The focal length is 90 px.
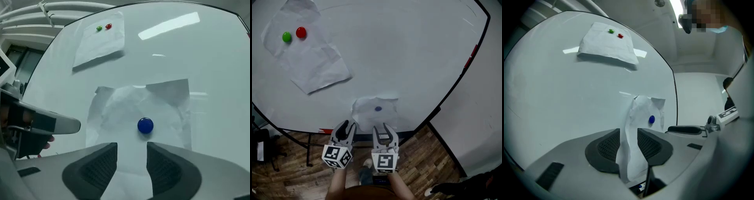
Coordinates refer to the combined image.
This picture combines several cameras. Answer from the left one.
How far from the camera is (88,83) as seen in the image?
0.838ft

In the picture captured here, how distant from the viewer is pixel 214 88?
139 millimetres

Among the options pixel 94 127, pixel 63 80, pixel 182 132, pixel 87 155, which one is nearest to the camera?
pixel 87 155

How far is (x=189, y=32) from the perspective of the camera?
19.5cm

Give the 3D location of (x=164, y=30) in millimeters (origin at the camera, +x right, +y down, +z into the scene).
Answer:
(115, -211, 224)

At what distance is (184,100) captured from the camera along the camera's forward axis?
149 millimetres

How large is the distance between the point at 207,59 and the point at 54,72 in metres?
0.560

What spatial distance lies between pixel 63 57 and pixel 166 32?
43.7 centimetres

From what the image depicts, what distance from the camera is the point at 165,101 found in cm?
16.5

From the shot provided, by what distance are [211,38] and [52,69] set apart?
630 millimetres

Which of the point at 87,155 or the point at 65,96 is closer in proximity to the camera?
the point at 87,155

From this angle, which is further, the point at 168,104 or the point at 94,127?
the point at 94,127

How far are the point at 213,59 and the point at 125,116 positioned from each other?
248 mm

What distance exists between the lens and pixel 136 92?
7.62 inches

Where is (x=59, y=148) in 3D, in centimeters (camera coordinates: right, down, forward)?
(-19.6, 14.2, 22.8)

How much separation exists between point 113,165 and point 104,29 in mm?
447

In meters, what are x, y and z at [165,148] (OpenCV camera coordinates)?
(0.042, 0.051, 0.085)

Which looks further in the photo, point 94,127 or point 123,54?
point 123,54

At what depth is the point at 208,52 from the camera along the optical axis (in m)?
0.161

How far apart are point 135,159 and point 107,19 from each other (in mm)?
542

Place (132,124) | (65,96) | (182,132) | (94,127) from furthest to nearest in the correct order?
(65,96) → (94,127) → (132,124) → (182,132)

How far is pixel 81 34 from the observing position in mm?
387

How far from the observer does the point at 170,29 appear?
218 mm
